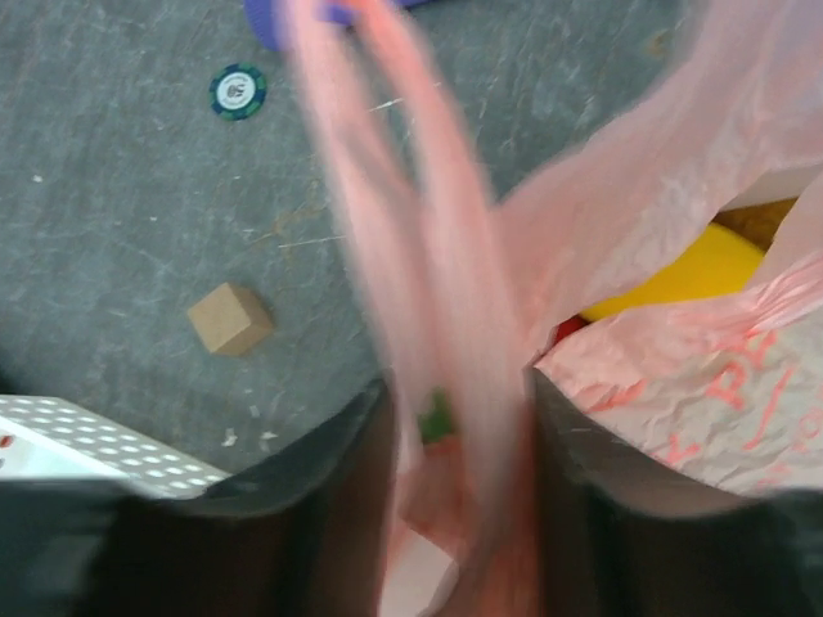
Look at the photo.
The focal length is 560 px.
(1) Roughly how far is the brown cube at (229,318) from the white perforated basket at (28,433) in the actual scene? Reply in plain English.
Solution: The distance from the brown cube at (229,318) to the white perforated basket at (28,433) is 106 millimetres.
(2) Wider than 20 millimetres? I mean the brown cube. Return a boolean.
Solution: true
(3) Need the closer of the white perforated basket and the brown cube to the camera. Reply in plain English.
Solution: Looking at the white perforated basket and the brown cube, the camera sits closer to the white perforated basket.
